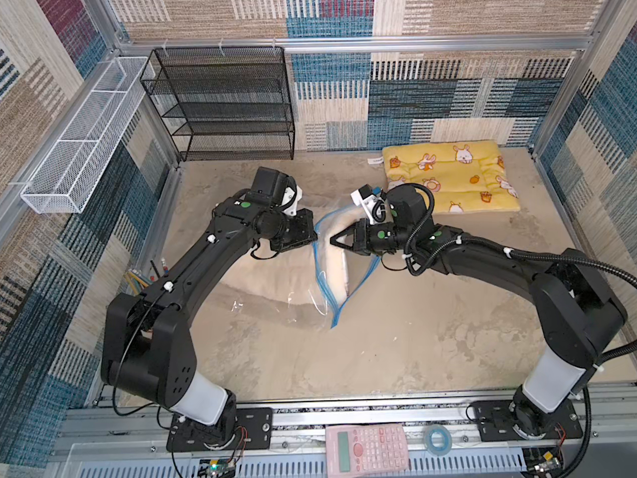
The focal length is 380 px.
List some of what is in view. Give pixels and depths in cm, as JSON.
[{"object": "pink calculator", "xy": [350, 450], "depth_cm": 71.5}, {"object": "black wire mesh shelf", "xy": [217, 104], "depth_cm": 110.8}, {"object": "white wire mesh basket", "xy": [68, 176], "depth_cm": 71.9}]
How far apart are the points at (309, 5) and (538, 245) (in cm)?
84.7
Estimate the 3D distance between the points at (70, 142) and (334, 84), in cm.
64.7
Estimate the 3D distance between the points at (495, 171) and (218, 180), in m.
0.85
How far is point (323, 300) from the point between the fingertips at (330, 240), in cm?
12.7
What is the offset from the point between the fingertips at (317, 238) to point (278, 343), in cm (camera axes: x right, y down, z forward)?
-9.0, 23.9, 0.6
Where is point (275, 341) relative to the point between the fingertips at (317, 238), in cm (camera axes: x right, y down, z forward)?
-9.7, 23.7, 1.1
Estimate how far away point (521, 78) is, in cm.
106.9
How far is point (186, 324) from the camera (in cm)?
44.3
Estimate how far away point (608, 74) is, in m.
0.93
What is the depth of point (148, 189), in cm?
111.7
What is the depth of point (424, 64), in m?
1.03
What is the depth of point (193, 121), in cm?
115.7
